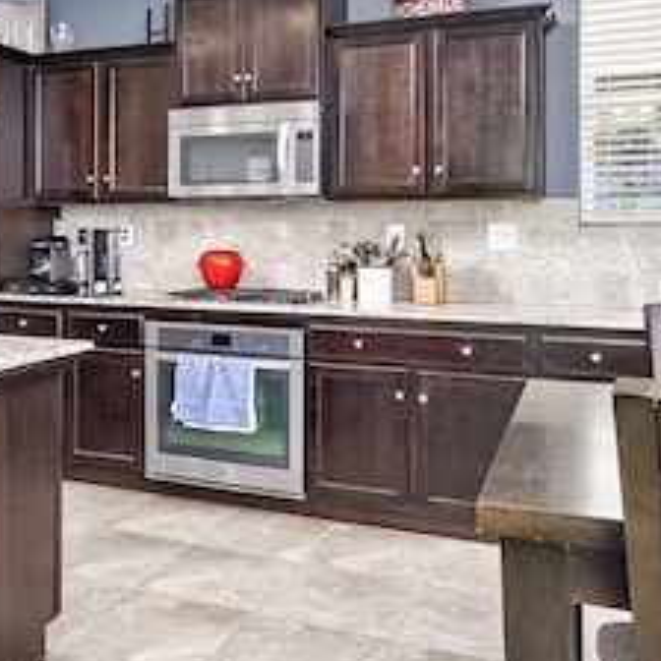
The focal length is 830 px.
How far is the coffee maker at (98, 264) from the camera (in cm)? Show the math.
Edge pixels: (97, 226), (97, 295)
Actual size ≈ 40.0 cm
Size in pixels = 295 − 226 = 69 px
Depth = focal length × actual size ÷ size in pixels = 830 × 40.0 ÷ 69 = 481.2 cm
